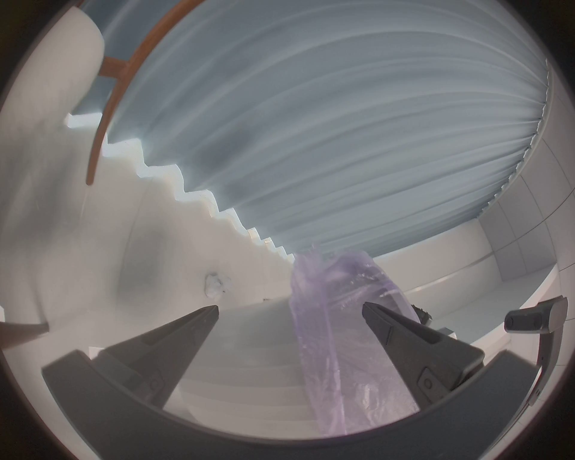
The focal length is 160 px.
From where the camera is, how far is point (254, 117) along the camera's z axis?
1.370 feet

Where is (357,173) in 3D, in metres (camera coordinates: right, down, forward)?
(0.317, -0.261, 0.648)

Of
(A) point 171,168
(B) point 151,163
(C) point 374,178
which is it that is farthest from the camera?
(C) point 374,178

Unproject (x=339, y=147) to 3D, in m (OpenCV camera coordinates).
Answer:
(0.202, -0.323, 0.541)

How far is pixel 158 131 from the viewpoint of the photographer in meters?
0.335

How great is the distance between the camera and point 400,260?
1.756m

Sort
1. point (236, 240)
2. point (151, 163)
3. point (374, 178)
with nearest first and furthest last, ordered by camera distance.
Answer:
1. point (151, 163)
2. point (374, 178)
3. point (236, 240)

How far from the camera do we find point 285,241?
1160 millimetres

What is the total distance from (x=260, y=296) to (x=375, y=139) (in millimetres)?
994

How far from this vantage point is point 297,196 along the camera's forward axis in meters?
0.752

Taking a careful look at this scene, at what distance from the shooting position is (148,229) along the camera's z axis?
17.17 inches

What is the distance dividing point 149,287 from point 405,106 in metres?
1.093

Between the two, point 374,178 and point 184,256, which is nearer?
point 184,256

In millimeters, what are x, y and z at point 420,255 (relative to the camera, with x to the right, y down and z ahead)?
(1735, 329, 1640)

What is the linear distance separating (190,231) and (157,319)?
1.255 feet

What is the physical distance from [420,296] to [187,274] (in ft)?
7.853

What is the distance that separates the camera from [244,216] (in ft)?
2.840

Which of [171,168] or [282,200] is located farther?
[282,200]

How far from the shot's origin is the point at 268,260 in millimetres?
1098

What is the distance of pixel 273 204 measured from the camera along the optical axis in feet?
2.608

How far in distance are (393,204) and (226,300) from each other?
110.7 centimetres

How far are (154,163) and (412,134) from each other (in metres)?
1.028
